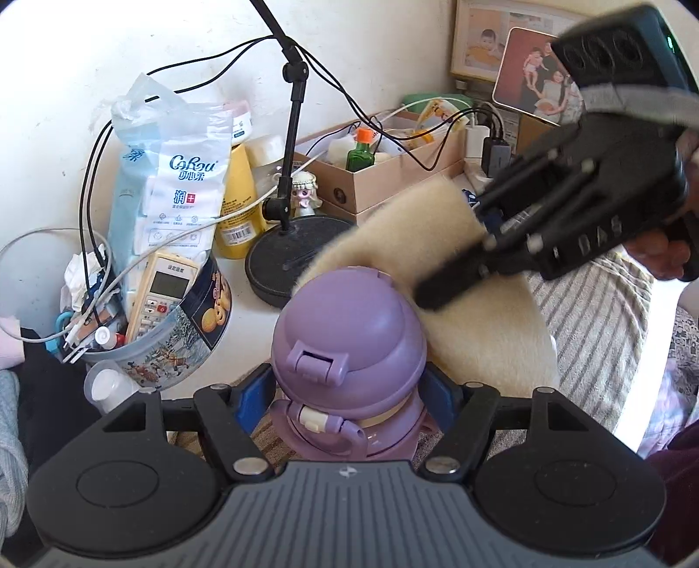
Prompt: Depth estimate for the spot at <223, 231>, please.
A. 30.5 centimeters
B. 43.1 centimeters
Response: B

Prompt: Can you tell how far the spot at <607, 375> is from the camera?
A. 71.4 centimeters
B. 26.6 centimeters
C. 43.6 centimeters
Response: B

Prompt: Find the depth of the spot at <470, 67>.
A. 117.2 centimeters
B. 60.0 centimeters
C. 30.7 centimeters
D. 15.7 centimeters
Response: B

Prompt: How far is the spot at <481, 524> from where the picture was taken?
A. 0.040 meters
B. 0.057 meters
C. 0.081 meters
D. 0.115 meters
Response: A

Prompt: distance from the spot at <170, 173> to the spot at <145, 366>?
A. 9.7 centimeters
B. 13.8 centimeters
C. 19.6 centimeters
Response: C

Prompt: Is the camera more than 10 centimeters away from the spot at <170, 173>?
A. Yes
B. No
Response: A

